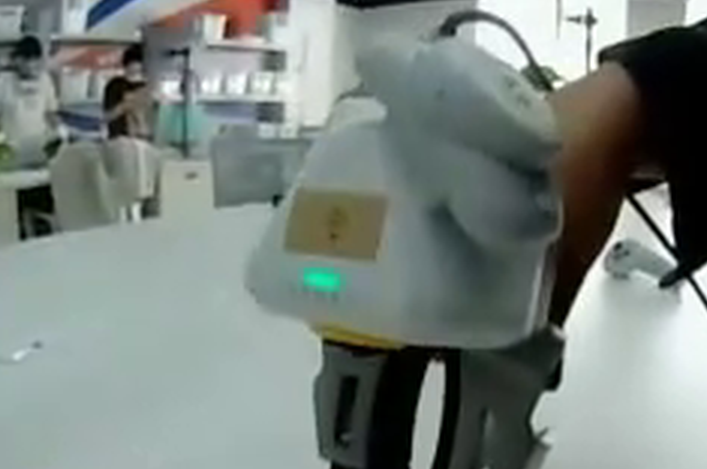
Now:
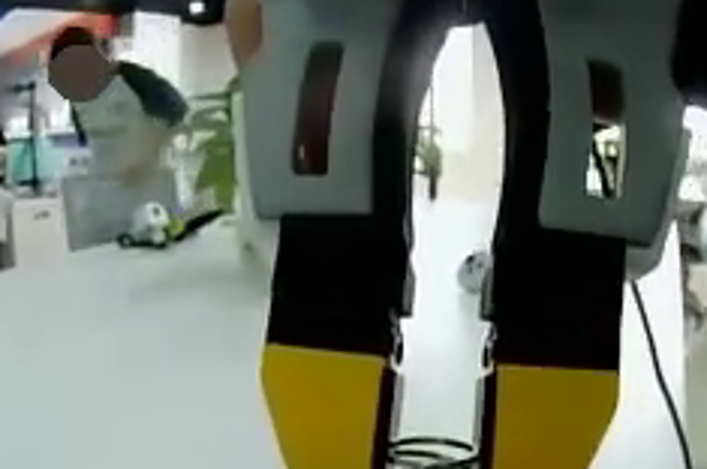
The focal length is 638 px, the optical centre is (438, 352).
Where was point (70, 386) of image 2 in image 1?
[227, 319]
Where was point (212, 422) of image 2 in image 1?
hidden
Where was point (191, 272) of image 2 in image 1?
hidden
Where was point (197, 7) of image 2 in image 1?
out of view
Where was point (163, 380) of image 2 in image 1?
hidden
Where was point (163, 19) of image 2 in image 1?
out of view
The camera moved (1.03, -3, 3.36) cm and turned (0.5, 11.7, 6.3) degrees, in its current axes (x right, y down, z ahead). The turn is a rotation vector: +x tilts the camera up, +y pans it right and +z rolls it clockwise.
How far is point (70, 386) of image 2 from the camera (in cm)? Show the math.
Same point in image 1: (227, 319)
Lens distortion: too large to triangulate
Depth by eye ≈ 52.5 cm
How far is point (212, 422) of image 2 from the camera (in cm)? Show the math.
Same point in image 1: hidden, so can't triangulate
Depth by eye ≈ 46.9 cm
